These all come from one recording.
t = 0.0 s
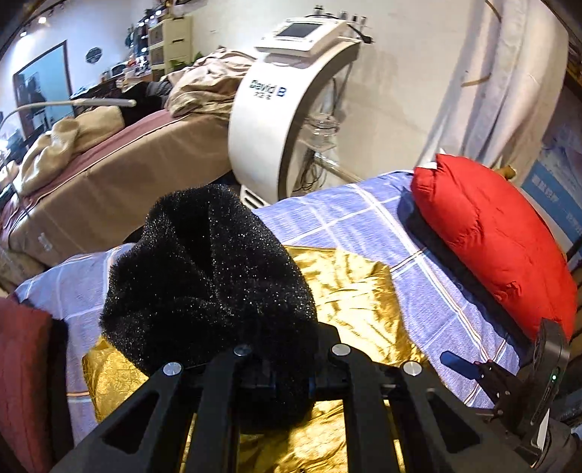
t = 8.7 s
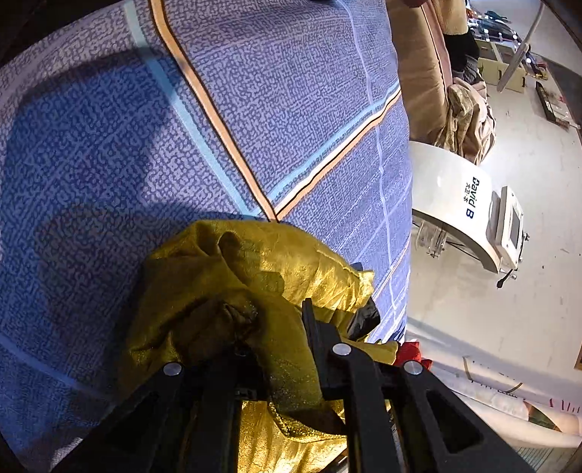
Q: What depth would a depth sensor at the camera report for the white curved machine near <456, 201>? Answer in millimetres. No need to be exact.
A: 786
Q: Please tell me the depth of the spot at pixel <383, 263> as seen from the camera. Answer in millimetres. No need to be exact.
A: 390
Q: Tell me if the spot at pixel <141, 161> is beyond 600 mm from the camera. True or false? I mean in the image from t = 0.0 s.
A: true
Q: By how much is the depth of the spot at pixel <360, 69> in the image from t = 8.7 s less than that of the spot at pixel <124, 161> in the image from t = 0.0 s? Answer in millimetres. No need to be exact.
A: 596
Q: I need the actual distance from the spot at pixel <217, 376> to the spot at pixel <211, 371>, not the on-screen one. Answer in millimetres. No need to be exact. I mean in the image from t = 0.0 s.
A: 4
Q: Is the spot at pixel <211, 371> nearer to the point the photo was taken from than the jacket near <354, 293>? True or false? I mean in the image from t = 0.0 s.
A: true
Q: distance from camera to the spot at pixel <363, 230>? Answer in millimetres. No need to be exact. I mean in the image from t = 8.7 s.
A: 288
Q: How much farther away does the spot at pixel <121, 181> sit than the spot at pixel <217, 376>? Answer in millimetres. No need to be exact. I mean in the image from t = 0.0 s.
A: 757
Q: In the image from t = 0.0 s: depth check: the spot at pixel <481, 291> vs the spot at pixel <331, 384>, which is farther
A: spot at pixel <481, 291>
